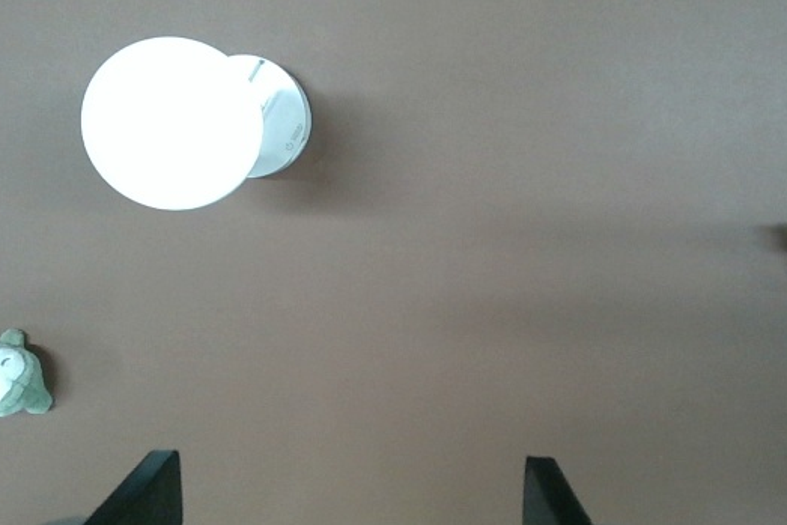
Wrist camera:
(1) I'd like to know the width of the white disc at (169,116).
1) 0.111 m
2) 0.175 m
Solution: 1
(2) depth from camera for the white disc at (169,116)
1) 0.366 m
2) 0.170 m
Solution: 1
